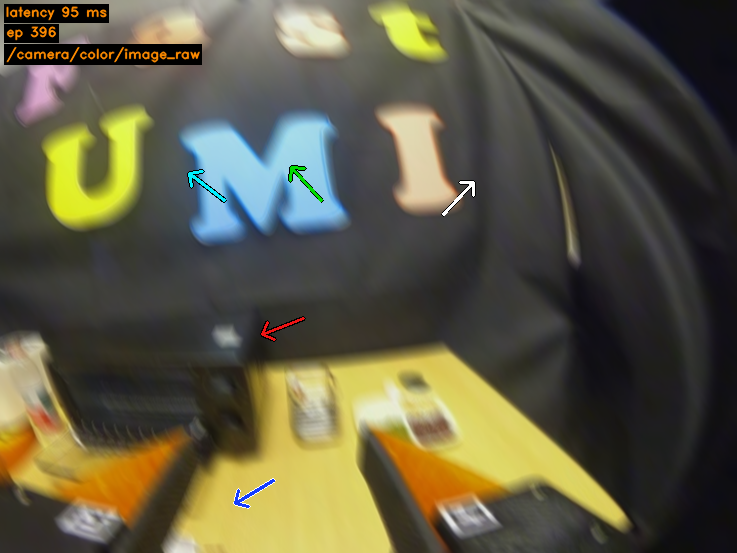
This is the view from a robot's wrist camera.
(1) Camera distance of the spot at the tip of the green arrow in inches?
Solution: 28.0 inches
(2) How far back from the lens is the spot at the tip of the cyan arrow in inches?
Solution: 26.2 inches
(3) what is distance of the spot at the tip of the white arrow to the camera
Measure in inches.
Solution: 31.7 inches
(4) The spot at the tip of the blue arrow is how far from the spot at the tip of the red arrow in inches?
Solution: 14.3 inches
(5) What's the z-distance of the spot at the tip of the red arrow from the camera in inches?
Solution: 23.5 inches
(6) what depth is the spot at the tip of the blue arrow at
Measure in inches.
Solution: 11.4 inches
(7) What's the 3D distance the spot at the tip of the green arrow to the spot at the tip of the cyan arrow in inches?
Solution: 9.6 inches
